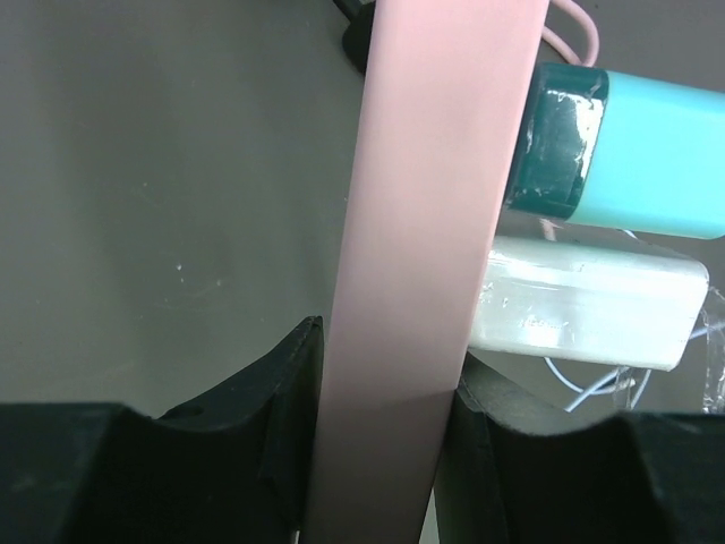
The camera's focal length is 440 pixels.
further back: pixel x=280, y=353 or pixel x=472, y=416 ... pixel x=280, y=353
pixel x=139, y=402 or pixel x=406, y=229 nearer camera ... pixel x=406, y=229
estimated depth of pixel x=574, y=35 ... 34.0 centimeters
pixel x=67, y=399 range from camera ... 20.5 centimeters
pixel x=692, y=133 camera depth ... 8.7 centimeters
real distance pixel x=406, y=229 to pixel x=472, y=416 ... 3.4 centimeters
